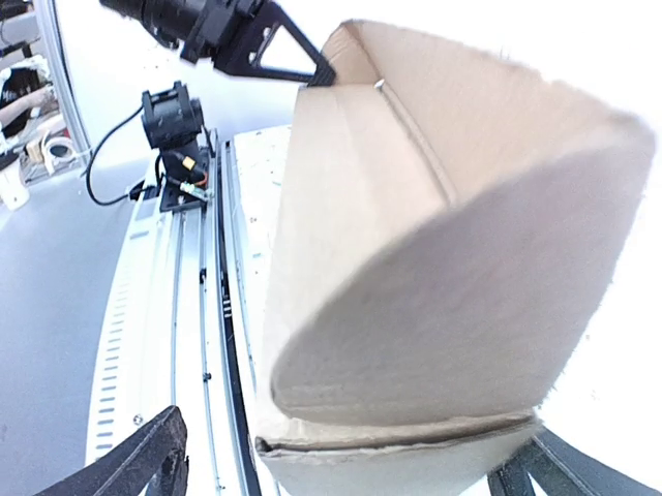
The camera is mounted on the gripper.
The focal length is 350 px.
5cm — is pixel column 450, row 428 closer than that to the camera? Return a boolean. False
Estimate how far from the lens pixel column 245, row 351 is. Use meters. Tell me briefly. Measured from the camera, pixel column 245, row 351 is 0.284m away.
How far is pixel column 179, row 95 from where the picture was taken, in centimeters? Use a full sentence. The distance from the camera to pixel column 179, row 95 is 43.2cm.
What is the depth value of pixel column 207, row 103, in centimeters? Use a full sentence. The camera sees pixel column 207, row 103 at a depth of 65.2cm.
